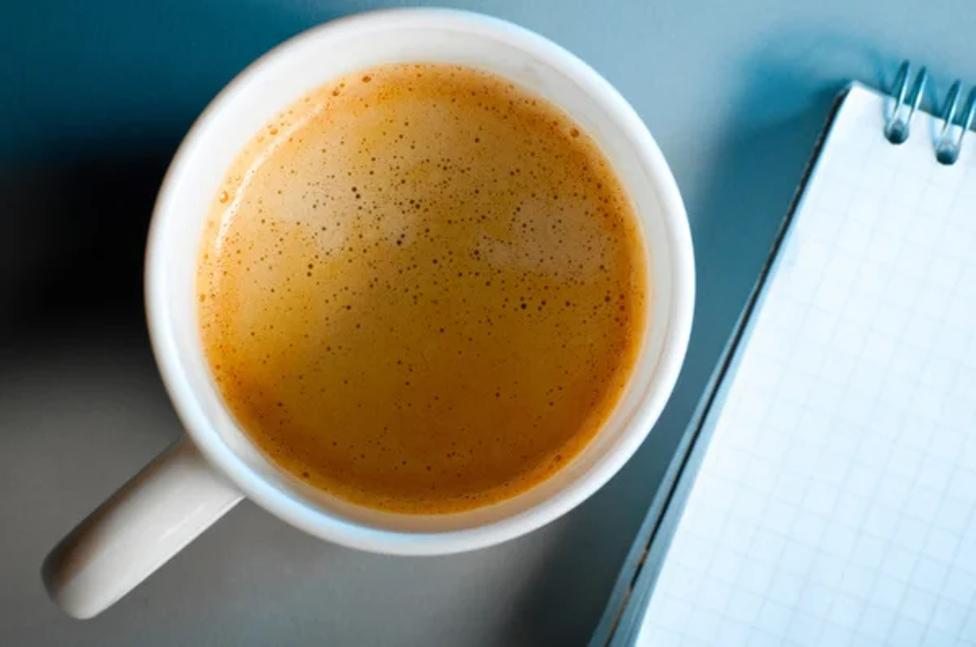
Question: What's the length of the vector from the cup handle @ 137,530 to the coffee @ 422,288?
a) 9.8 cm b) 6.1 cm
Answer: b

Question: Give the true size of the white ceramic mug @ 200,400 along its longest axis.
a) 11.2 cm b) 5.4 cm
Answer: a

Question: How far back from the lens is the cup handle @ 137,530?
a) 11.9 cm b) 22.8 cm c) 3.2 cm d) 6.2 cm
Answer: b

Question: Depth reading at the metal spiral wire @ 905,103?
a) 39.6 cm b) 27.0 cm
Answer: b

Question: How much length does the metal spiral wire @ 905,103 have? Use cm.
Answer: 1.4 cm.

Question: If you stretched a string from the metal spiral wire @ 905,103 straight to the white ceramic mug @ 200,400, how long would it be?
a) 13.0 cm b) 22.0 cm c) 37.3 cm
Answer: a

